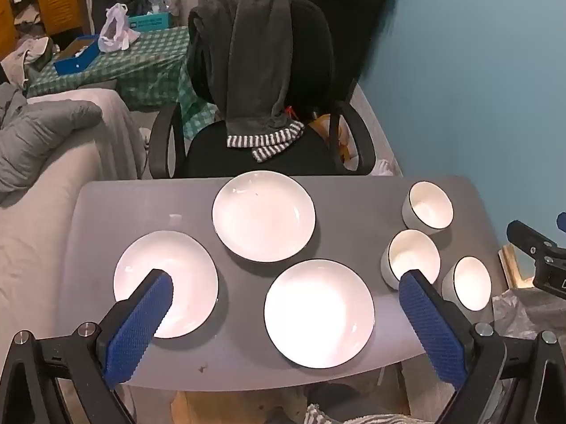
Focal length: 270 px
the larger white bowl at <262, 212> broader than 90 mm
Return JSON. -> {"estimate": true}
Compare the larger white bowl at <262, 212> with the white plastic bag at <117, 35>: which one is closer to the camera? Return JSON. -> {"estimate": "larger white bowl"}
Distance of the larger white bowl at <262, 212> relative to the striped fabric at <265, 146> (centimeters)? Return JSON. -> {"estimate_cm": 41}
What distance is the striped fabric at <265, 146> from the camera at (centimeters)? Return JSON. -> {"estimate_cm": 84}
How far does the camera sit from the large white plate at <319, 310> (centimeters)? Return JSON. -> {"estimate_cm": 39}
